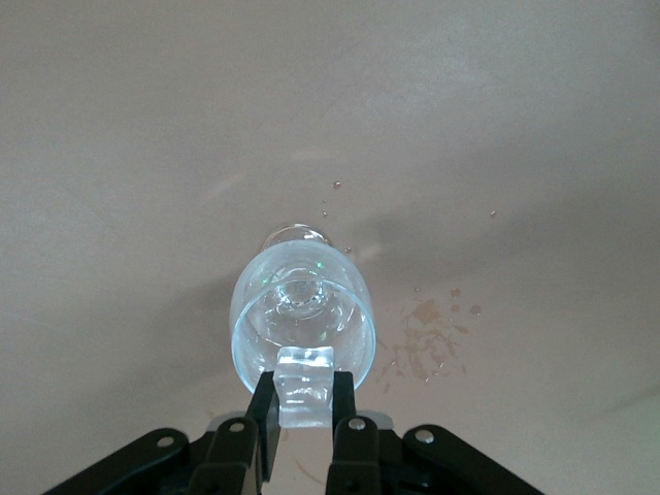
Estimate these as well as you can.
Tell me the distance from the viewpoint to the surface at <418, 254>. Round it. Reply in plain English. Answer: About 38 cm from the camera.
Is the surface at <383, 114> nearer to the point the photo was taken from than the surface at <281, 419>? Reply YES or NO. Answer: NO.
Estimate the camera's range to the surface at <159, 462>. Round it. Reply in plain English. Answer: Around 10 cm.
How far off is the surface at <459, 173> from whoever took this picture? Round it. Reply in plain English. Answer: 37 cm from the camera.
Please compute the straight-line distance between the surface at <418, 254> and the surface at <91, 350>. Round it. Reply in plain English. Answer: Roughly 31 cm.
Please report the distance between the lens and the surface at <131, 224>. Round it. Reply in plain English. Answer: About 35 cm from the camera.
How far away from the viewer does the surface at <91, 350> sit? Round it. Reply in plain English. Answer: Close to 36 cm.
